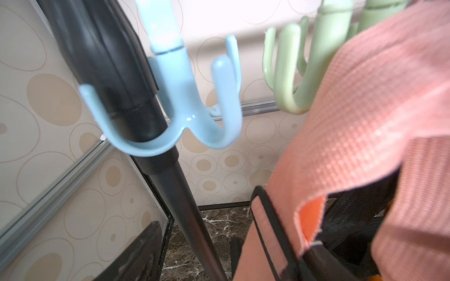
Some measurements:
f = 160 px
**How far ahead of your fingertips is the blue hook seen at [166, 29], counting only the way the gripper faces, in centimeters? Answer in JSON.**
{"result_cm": 1.8}

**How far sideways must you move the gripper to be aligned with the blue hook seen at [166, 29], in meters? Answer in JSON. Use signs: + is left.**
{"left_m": 0.024}

